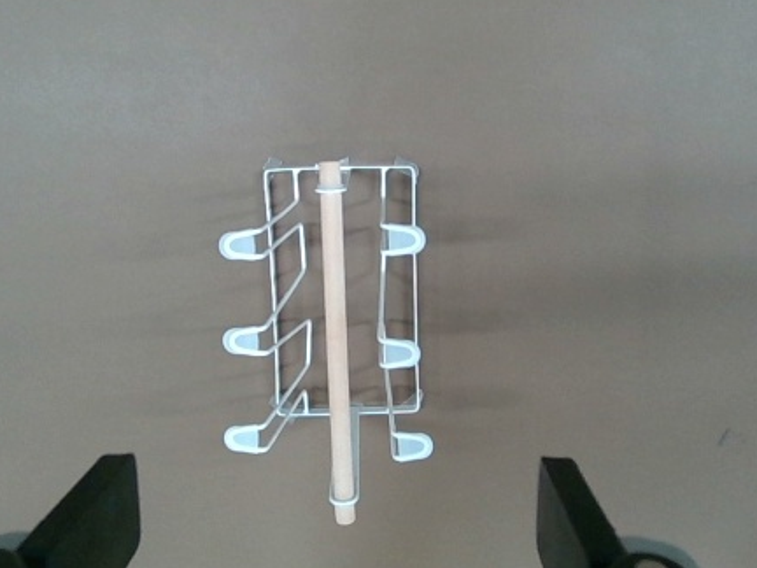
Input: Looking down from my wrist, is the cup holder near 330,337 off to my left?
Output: yes
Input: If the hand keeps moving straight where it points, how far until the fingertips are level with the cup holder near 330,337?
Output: about 28.3 centimeters
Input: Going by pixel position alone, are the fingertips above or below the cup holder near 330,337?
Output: below
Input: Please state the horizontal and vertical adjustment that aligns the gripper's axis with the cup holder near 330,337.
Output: 2.3 centimeters to the left; 2.6 centimeters down
